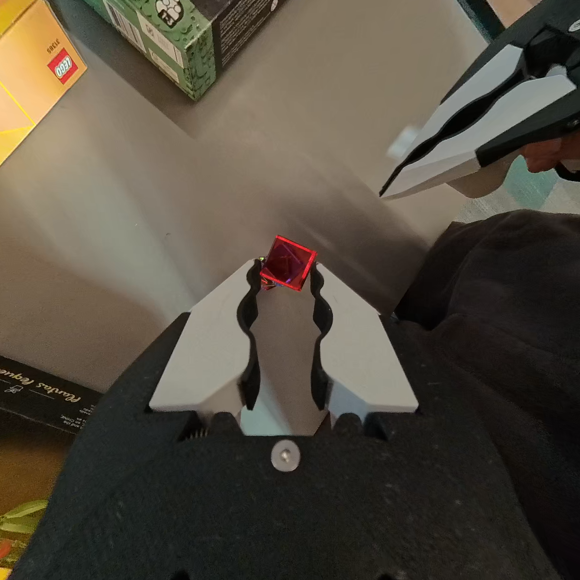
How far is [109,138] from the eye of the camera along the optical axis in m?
0.227

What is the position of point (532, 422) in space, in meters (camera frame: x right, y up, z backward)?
(0.142, -0.078, -0.143)

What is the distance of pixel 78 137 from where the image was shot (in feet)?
0.724

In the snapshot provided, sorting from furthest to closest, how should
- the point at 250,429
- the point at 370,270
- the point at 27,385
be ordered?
1. the point at 370,270
2. the point at 250,429
3. the point at 27,385

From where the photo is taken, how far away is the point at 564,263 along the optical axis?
184 mm

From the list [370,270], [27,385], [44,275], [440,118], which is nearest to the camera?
[440,118]

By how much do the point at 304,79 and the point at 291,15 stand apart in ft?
0.211

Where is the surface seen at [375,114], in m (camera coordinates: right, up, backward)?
(0.104, 0.213, -0.294)

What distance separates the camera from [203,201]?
251mm

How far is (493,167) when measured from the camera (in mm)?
161

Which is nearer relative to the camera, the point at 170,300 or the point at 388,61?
the point at 170,300

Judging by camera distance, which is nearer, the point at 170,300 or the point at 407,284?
the point at 170,300

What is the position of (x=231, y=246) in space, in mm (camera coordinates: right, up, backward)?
(-63, 46, -260)

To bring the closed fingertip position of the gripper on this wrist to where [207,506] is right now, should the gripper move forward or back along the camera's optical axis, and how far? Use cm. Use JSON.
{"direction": "back", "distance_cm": 10.9}

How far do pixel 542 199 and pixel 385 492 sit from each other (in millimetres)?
1946

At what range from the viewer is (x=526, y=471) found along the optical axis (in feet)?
0.448

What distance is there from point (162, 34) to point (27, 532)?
0.381 meters

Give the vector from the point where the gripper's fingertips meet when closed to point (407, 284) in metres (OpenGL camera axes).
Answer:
(0.154, -0.007, -0.166)

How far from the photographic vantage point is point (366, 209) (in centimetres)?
29.8

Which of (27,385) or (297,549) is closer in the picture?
(297,549)

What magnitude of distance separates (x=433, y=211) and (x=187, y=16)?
0.320m

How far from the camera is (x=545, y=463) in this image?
133mm

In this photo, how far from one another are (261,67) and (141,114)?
5.25 inches

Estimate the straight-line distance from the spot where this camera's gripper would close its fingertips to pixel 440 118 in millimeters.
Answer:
142

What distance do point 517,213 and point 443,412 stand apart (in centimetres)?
29.8

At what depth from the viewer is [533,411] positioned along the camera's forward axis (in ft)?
0.474

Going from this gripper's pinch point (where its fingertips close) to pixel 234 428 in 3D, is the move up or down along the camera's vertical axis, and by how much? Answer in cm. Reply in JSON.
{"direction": "down", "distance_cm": 4.7}
